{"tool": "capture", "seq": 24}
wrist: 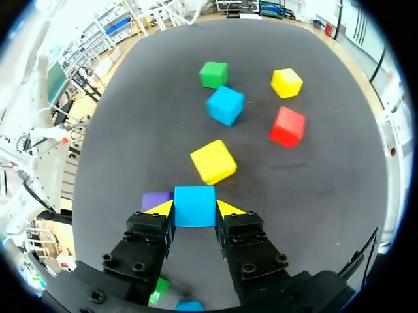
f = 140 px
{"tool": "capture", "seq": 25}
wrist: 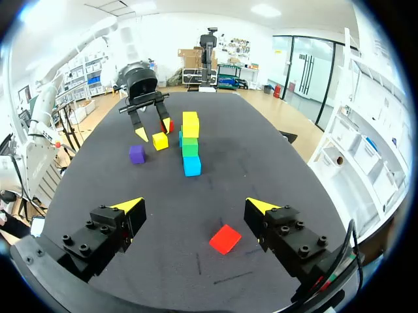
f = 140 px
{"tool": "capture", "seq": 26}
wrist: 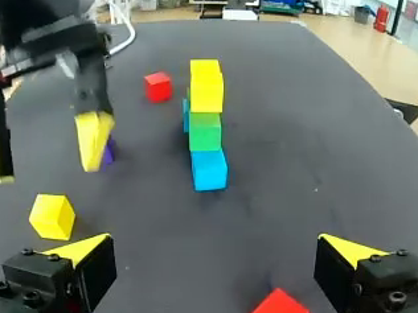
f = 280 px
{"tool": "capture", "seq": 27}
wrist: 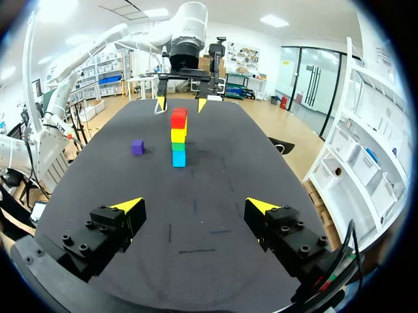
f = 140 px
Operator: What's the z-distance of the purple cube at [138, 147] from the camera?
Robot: Roughly 34.4cm.
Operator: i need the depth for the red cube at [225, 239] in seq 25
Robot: About 15.1cm from the camera.
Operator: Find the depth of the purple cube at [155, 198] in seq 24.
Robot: Maybe 12.0cm.
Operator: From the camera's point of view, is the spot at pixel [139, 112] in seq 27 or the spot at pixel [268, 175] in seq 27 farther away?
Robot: The spot at pixel [139, 112] in seq 27 is the more distant one.
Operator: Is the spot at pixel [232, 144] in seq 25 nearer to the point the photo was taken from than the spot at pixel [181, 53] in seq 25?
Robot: yes
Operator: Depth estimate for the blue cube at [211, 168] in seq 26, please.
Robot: 26.2cm from the camera.
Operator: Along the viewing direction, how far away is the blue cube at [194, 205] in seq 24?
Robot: Depth: 9.3cm.
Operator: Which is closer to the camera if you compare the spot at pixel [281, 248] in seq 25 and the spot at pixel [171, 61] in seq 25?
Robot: Pretty sure it's the spot at pixel [281, 248] in seq 25.
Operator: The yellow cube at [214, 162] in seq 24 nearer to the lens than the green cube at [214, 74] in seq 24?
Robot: yes
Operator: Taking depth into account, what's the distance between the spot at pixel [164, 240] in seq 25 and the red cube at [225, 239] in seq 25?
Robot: Estimated: 9.0cm.
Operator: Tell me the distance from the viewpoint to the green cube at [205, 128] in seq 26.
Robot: It's about 25.9cm away.
